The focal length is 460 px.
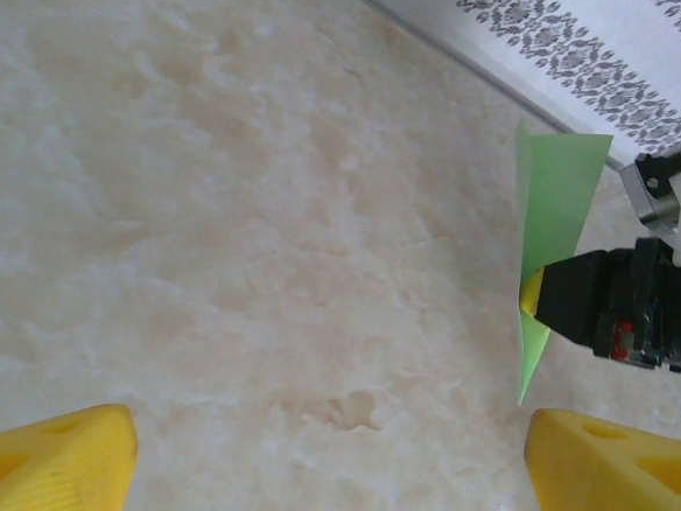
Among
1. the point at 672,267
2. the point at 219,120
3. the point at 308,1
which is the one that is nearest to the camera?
the point at 672,267

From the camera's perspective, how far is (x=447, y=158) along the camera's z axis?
490 mm

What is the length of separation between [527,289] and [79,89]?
318mm

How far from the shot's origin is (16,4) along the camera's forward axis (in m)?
0.277

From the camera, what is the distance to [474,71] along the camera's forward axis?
59.9 centimetres

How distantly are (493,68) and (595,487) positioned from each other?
64.7 centimetres

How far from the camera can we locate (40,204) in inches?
9.66

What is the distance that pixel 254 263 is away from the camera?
0.311m

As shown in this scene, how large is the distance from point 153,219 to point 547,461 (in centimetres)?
25.5

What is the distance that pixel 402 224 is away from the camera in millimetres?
412

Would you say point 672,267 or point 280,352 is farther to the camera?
point 280,352

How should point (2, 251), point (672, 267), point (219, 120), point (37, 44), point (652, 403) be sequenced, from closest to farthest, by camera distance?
point (2, 251) → point (672, 267) → point (37, 44) → point (219, 120) → point (652, 403)

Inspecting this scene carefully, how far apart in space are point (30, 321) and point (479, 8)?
567mm

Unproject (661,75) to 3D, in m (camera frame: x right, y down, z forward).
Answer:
(0.442, -0.248, 0.642)

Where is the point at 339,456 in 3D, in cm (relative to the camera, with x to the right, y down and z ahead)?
(0.0, 13.2, 29.7)

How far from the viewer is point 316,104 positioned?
1.318 feet

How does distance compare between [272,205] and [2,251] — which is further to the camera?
[272,205]

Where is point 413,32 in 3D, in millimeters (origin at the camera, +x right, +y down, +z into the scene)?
(87, -268, 555)

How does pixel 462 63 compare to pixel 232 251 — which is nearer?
pixel 232 251

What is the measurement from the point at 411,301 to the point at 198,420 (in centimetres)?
19.8

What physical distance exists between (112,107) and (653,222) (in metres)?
0.338

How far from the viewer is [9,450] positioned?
0.069 meters

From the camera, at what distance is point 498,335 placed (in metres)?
0.437
